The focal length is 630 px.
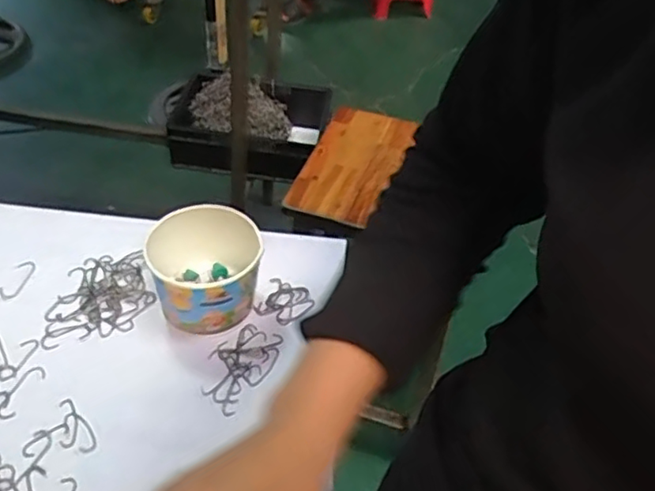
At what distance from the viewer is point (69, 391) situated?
1.576 ft

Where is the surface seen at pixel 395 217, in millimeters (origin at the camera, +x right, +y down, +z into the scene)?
(41, -17, 376)

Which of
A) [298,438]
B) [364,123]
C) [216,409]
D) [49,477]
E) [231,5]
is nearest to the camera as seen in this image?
[298,438]

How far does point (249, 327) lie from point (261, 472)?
0.851 feet

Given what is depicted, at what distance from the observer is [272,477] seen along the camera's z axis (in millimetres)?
285

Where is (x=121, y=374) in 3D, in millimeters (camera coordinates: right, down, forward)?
(-165, 103, 496)

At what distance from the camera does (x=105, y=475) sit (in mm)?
436

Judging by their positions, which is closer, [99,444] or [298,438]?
[298,438]

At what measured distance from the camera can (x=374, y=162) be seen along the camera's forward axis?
3.484ft

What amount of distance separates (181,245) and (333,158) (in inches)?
21.22

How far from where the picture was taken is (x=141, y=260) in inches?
23.07

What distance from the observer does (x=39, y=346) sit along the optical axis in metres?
0.51

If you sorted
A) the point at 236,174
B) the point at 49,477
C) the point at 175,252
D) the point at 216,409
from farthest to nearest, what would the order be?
the point at 236,174 > the point at 175,252 > the point at 216,409 > the point at 49,477

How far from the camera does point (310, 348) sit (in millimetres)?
345

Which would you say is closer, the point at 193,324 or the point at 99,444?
the point at 99,444

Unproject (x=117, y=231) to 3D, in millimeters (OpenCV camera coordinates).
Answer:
(-207, -14, 611)

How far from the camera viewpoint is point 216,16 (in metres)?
2.15

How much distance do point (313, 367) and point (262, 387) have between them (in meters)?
0.18

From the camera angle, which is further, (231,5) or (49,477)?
(231,5)

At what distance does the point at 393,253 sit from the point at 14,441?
31.1 cm

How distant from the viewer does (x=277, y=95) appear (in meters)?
1.60

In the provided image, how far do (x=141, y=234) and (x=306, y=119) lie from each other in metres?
1.07

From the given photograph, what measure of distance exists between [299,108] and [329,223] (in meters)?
0.77
